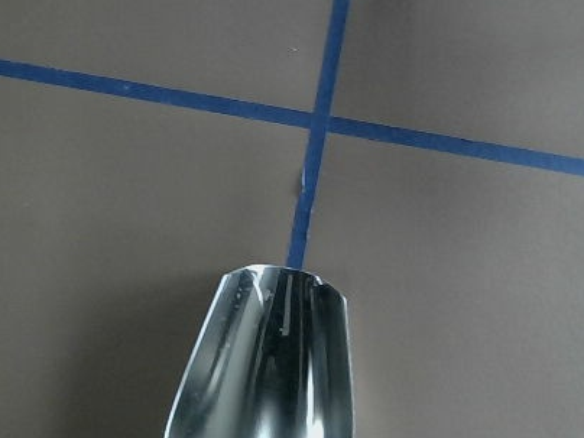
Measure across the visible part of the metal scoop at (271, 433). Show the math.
Actual size: about 9.9 cm
Opposite edges: (165, 433), (353, 433)
Apparent size = 353 - 165 = 188 px
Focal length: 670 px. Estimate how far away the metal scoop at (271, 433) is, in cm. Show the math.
Distance = focal length * actual size / apparent size = 670 * 9.9 / 188 = 35.3 cm
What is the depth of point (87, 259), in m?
0.398
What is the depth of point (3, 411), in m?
0.389
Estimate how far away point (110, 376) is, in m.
0.391
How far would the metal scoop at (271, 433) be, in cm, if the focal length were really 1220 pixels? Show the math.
Distance = focal length * actual size / apparent size = 1220 * 9.9 / 188 = 64.2 cm
